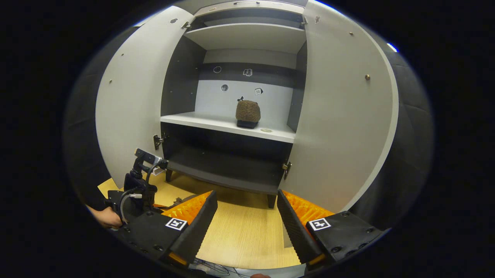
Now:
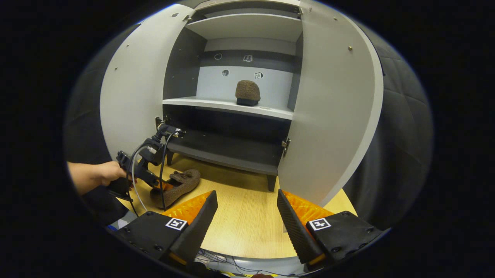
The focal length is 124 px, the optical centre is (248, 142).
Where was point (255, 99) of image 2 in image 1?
[256, 120]
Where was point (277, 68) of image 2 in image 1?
[277, 83]
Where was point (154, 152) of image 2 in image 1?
moved
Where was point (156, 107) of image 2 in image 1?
[153, 125]
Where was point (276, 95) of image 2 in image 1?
[277, 113]
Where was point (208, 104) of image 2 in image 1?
[208, 125]
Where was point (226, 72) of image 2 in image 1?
[225, 86]
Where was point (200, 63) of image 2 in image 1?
[198, 77]
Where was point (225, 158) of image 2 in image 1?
[225, 178]
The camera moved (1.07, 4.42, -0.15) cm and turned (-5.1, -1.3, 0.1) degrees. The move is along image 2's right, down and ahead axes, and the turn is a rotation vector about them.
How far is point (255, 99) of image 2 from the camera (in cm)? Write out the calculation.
Match in image 1: (256, 120)
Lens distortion: too large to triangulate
Estimated depth: about 34.4 cm
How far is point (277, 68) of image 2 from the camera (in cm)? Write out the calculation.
Match in image 1: (277, 83)
Lens distortion: too large to triangulate
Estimated depth: about 49.4 cm
